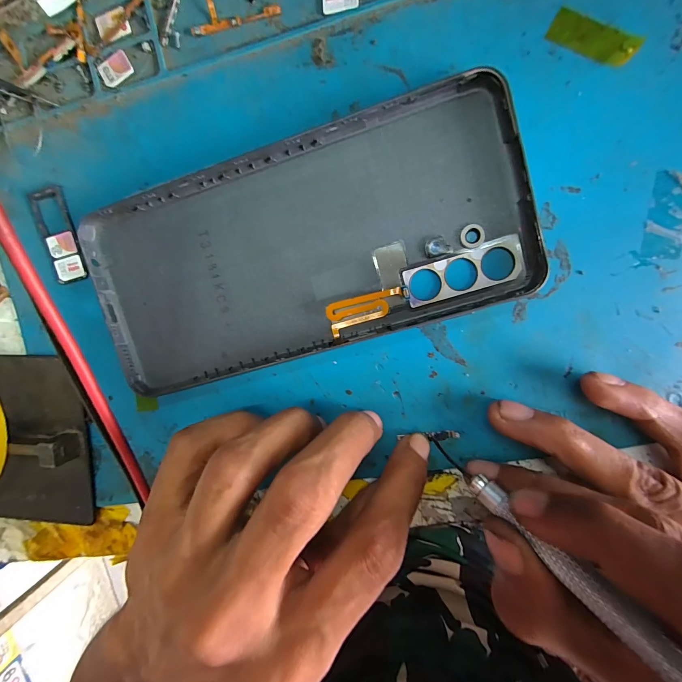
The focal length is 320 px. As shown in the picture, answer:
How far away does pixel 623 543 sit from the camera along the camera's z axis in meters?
0.075

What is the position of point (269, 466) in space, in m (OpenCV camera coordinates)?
(-0.021, 0.036, 0.093)

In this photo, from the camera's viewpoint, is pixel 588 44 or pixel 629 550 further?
pixel 588 44

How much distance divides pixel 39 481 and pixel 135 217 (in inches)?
5.07

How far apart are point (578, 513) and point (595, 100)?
12.8cm

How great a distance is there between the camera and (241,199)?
0.122 metres

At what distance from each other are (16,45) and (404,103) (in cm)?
15.2

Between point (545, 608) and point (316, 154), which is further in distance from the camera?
point (316, 154)

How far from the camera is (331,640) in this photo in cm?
8.8

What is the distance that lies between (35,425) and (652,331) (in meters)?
0.259

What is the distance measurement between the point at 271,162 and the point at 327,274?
0.045m

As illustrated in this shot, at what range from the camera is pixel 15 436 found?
0.142 meters

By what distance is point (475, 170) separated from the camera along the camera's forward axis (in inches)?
4.37

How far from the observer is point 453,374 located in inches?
4.80

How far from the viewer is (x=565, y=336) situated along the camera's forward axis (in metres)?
0.115

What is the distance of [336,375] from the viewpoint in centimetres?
12.7

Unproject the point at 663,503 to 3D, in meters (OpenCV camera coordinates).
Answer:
(0.095, 0.048, 0.095)

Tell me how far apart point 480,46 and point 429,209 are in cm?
5.4

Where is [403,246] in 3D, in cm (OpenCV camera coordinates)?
(2.3, -3.5, 11.7)

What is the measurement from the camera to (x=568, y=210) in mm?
110
